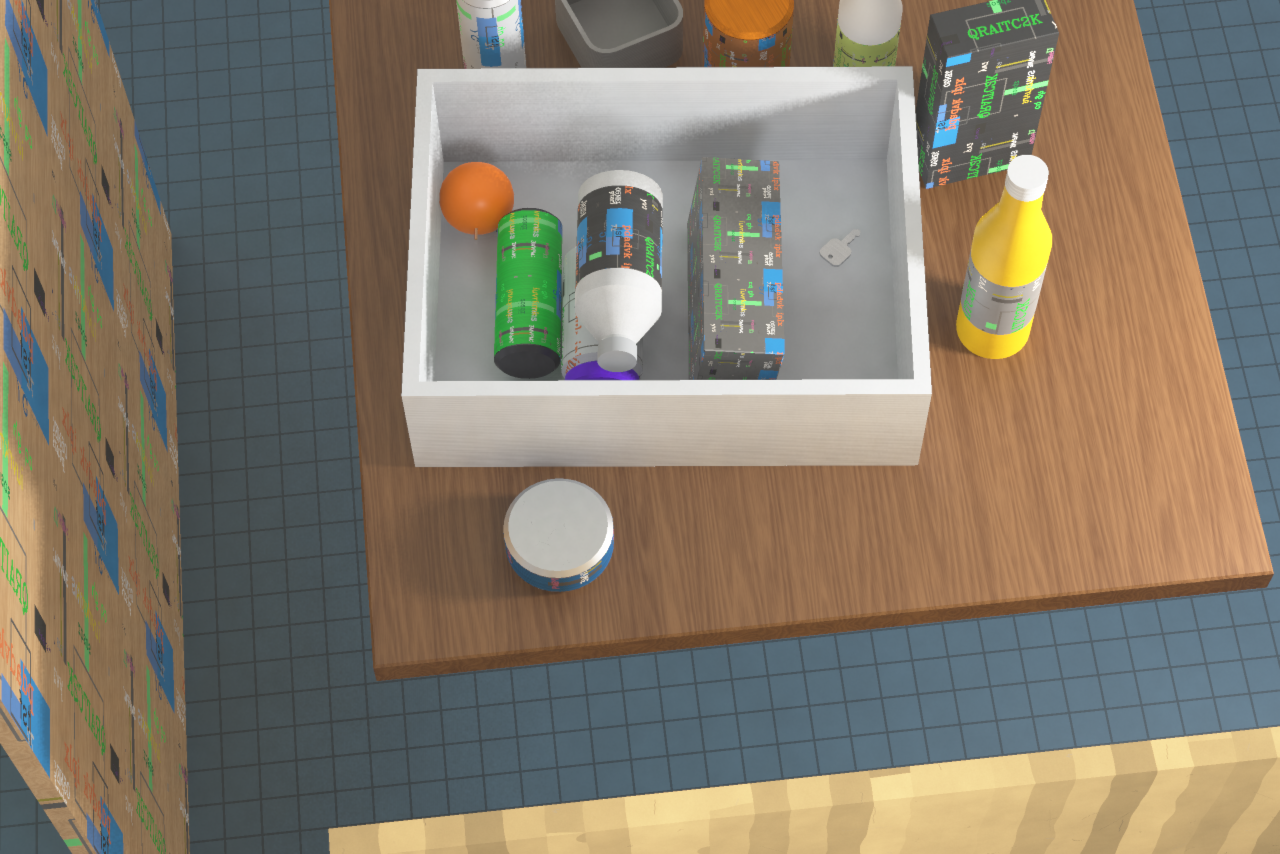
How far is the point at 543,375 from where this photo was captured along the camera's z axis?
2.069m

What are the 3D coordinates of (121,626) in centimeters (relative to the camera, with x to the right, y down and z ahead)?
(-50.3, 19.3, 249.7)

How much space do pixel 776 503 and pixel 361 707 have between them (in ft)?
3.169

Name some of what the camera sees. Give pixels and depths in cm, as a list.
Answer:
- box (982, 88): 205.3 cm

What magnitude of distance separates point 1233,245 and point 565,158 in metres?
1.238

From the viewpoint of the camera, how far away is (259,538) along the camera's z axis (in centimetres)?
296.4

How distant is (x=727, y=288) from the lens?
2001 millimetres

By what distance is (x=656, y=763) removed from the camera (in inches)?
111.56

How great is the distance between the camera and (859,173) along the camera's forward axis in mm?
2172

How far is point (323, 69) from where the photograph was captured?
326.6 centimetres

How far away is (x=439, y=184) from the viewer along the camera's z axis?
213.9cm

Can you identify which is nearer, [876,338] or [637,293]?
[637,293]

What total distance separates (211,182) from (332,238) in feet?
0.574

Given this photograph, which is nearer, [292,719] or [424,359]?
[424,359]

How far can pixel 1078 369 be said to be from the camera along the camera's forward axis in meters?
2.087

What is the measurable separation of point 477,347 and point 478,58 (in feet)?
0.832

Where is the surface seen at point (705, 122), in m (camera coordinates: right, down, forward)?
(0.054, -0.252, 2.129)
